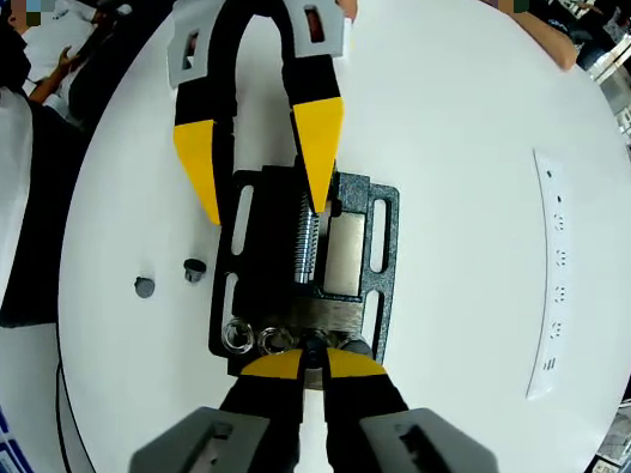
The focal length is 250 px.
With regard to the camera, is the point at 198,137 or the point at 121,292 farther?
the point at 121,292

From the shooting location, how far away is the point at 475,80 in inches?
8.87

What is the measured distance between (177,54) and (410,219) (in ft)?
0.646

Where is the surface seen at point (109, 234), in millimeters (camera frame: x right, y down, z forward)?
(-210, -1, 196)

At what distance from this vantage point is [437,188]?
201 millimetres

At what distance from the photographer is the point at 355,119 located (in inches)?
8.36

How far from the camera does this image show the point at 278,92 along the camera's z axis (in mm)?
218

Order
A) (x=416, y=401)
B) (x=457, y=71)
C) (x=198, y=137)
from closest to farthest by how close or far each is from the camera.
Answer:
1. (x=198, y=137)
2. (x=416, y=401)
3. (x=457, y=71)

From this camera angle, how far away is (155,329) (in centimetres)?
18.1

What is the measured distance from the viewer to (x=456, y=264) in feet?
0.624

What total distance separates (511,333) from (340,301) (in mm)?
187

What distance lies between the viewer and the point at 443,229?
0.195 metres

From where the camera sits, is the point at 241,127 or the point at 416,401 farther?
the point at 241,127

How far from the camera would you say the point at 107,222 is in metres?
0.199

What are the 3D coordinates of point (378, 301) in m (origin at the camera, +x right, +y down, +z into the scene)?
(0.048, 0.049, 0.185)

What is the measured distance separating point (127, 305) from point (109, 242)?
0.068 meters

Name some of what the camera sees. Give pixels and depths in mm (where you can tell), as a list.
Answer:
- vise screw (309,240): 158 mm
- stopper (311,353)

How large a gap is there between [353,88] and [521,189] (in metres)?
0.208
